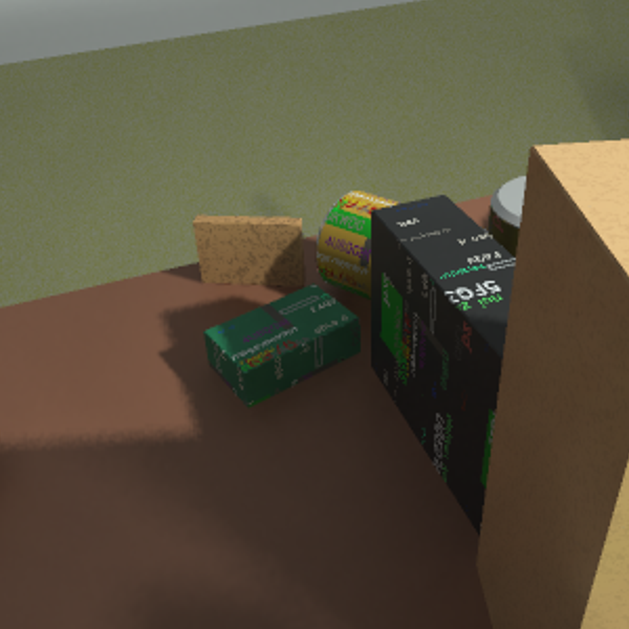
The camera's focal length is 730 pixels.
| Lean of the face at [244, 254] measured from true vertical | 0 deg |
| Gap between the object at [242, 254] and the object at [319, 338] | 0.040 meters |
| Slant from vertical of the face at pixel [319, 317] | 90 deg |
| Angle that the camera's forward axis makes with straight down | 53 deg |
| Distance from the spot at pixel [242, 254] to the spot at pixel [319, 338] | 0.122 meters |
